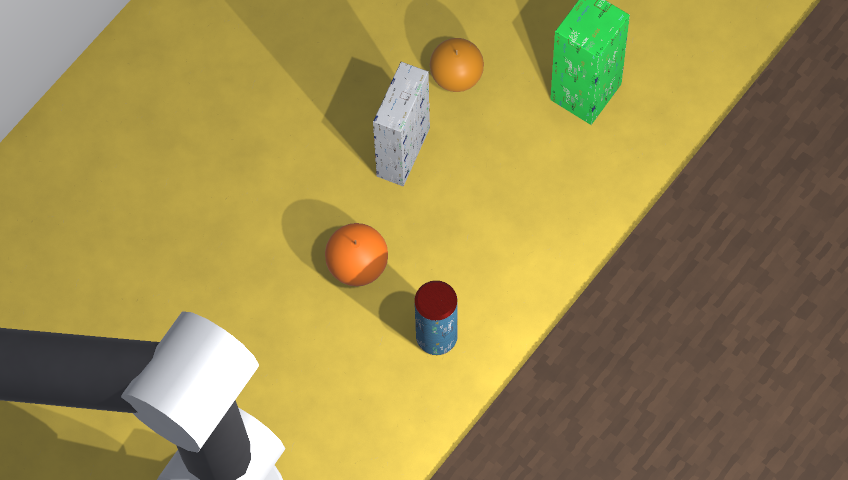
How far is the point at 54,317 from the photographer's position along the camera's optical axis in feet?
12.065

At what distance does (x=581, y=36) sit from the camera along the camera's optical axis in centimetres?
359.1

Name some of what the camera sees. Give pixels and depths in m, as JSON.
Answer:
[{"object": "box", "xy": [402, 123], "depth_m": 3.584}]

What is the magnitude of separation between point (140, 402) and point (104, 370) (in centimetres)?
6.3

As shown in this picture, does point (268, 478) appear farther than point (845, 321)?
No

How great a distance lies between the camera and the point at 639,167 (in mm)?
3747

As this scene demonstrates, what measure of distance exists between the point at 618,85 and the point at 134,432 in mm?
782

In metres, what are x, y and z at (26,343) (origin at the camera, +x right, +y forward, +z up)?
(-0.443, 3.194, -0.115)

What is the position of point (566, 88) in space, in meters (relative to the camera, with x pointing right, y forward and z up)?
(0.185, 3.720, 0.197)

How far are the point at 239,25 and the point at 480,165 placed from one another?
38.1cm

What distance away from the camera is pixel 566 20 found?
11.810 ft

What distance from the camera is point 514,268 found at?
3695 mm

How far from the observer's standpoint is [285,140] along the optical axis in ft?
12.360

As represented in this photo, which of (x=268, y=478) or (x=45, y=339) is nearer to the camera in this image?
(x=45, y=339)

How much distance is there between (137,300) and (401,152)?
39.1 cm

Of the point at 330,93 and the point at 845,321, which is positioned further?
the point at 845,321

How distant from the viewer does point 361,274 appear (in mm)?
3634

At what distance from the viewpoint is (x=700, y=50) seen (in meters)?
3.809
